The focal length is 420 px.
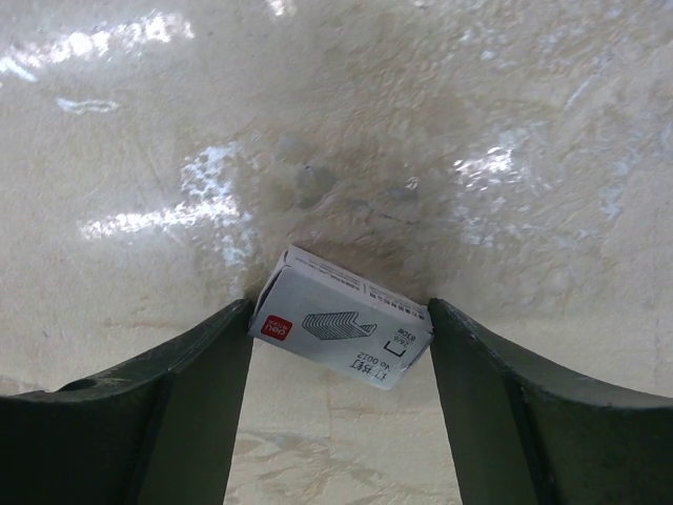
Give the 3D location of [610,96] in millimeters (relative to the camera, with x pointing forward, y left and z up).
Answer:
(117, -76, 46)

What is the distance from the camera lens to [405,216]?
0.135m

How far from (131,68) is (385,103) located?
0.236 feet

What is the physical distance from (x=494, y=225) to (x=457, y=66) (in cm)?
5.1

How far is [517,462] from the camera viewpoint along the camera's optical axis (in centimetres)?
7.4

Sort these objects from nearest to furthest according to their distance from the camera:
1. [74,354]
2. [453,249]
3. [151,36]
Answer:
[151,36], [453,249], [74,354]

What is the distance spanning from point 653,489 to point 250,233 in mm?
118

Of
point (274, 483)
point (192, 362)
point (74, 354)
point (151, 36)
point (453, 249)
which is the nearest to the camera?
point (192, 362)

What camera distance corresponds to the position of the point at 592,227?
136mm

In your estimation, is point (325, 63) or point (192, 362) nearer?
point (192, 362)

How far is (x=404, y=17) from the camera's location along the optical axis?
108 millimetres

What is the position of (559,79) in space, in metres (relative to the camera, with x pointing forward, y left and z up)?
(0.115, -0.060, 0.050)

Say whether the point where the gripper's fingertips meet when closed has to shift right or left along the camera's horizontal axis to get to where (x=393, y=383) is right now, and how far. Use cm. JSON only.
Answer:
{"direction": "right", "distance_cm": 1.9}

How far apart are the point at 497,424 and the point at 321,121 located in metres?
0.091

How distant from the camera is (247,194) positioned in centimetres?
13.2

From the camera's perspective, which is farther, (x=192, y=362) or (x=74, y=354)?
(x=74, y=354)

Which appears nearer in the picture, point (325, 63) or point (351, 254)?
point (325, 63)

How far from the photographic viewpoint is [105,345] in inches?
6.37

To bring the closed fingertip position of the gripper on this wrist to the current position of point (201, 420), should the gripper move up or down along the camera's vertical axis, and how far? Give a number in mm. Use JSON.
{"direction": "down", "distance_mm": 19}

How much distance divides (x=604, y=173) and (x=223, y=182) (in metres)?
0.119

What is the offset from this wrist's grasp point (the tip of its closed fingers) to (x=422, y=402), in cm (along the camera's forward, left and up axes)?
(2.4, -3.4, -4.2)

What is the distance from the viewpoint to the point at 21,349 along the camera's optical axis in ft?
0.535

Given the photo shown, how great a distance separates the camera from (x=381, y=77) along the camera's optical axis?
0.115 metres

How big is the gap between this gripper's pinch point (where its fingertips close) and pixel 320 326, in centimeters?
1.7

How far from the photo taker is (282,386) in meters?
0.170

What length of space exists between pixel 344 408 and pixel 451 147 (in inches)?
4.52

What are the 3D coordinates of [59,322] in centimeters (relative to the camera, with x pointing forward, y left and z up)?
(15.7, 10.9, -2.4)
